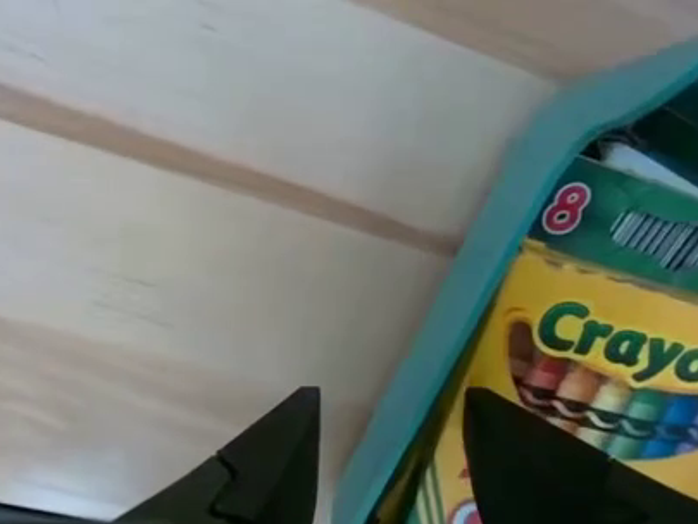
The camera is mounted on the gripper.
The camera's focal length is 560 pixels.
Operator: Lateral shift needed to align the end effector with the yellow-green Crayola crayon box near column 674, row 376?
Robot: right by 2.1 inches
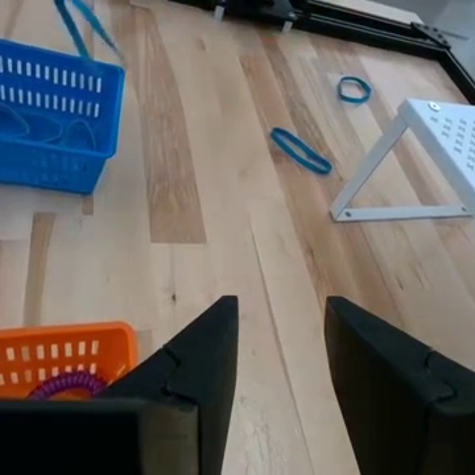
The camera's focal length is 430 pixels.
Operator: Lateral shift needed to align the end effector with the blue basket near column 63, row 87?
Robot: left by 6.6 inches
